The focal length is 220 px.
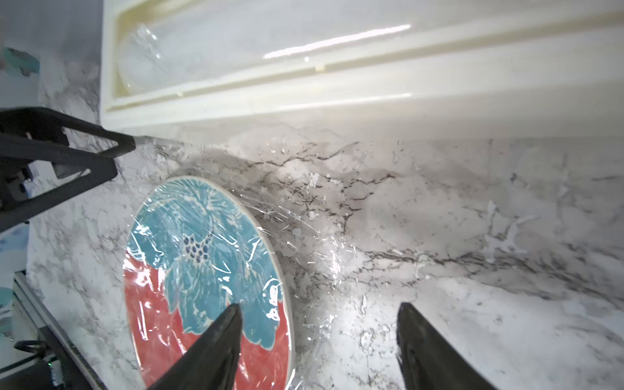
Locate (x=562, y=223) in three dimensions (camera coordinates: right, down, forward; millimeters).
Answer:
(123, 14, 108)

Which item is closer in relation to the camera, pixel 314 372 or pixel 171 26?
pixel 171 26

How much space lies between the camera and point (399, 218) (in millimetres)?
141

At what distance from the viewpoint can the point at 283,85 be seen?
0.286 ft

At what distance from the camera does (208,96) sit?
10.6cm

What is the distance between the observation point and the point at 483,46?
0.060 m

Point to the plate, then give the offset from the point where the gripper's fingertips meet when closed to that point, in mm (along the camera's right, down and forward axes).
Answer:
(202, 256), offset (-98, 1, 98)

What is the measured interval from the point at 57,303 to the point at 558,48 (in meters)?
0.660

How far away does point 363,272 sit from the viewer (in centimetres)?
15.1

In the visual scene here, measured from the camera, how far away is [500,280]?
0.118 meters

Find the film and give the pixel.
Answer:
(304, 236)

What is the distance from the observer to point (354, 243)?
15.4 centimetres

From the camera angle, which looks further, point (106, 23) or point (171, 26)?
point (106, 23)

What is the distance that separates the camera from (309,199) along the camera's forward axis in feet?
0.554

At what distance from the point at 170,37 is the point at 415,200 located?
0.169 m

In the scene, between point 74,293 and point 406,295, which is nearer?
point 406,295

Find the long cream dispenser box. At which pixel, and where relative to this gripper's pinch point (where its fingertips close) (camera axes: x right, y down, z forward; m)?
[337, 84], offset (0.008, -0.087, -0.017)

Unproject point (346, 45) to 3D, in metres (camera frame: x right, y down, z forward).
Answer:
(0.012, -0.049, 0.078)

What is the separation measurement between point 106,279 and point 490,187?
456mm

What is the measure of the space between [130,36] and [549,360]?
11.41 inches
